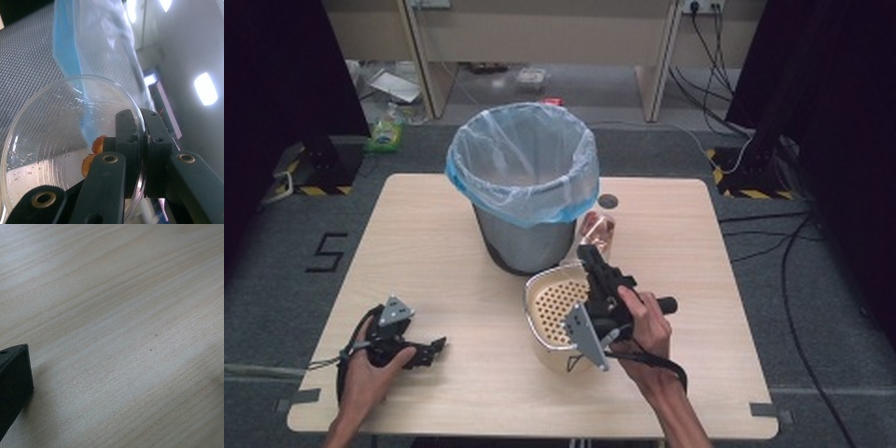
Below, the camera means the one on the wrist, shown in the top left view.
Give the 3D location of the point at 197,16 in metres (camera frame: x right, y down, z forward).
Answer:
(1.126, -1.261, 2.633)

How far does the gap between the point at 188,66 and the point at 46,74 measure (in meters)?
3.289

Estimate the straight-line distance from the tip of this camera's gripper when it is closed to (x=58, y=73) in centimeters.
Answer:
13.0

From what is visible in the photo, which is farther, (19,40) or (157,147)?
(19,40)

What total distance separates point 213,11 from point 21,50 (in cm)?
279.0

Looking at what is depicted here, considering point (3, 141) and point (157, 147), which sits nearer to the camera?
point (157, 147)

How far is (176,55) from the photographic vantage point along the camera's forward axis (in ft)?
10.790

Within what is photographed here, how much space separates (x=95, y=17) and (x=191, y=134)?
4.022 metres

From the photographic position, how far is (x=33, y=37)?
22.2cm

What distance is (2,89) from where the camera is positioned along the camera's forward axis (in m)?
0.222

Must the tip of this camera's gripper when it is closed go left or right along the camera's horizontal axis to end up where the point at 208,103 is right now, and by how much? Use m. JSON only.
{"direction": "right", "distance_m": 1.499}

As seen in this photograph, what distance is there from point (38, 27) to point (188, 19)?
3.048 metres

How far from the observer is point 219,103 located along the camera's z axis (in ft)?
9.568

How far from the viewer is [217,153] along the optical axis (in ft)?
11.280

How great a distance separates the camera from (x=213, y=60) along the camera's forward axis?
2.695 m

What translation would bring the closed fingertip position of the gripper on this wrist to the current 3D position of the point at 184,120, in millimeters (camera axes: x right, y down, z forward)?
(1382, 165, 3762)

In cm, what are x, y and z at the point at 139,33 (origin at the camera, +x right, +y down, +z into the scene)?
(49.9, -142.5, 364.9)

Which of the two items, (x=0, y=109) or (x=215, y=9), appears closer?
(x=0, y=109)

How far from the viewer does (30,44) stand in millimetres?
220

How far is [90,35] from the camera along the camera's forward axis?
17.7cm

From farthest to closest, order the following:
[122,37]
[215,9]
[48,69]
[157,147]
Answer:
[215,9]
[48,69]
[122,37]
[157,147]

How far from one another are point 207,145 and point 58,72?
3.849 m

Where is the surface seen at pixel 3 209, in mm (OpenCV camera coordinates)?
(-82, 74, 154)

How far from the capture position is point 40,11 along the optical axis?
242 mm

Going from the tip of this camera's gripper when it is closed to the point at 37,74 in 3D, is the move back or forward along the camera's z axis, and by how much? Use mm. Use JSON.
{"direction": "forward", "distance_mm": 105}

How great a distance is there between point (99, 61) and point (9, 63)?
10.7cm

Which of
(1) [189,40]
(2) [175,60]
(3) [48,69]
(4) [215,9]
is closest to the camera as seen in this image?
(3) [48,69]
